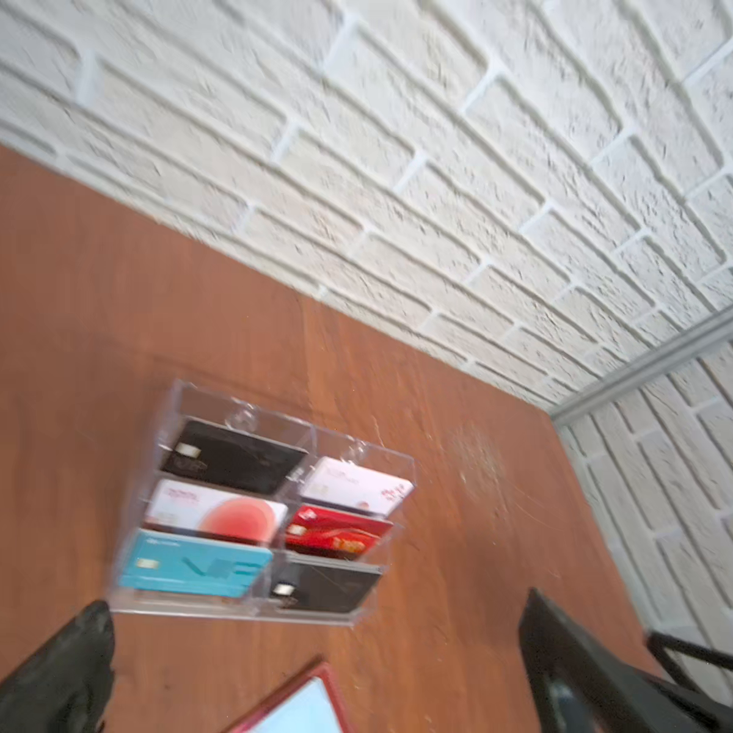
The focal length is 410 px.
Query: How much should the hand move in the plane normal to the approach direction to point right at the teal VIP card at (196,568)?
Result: 7.6 cm left / 13.3 cm down
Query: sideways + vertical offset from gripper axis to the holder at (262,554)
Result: 3.4 cm left / 13.1 cm down
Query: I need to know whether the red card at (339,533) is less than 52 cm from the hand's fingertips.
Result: yes
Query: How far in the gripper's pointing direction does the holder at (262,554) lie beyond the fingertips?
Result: around 13.5 cm
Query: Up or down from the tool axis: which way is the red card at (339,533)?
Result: down
